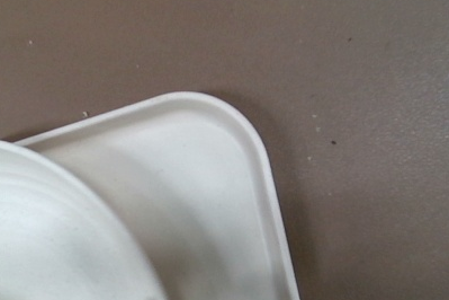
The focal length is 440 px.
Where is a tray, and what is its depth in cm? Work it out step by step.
Position in the image: (178, 164)
Edge pixels: (155, 269), (269, 167)
Apparent span = sqrt((269 - 155)^2 + (269 - 167)^2) = 153 px
Actual span: about 6.1 cm
Depth = focal length * actual span / apparent span = 440 * 6.1 / 153 = 17.5 cm
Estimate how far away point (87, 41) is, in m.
0.198
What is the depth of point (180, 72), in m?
0.183
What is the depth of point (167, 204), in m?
0.178
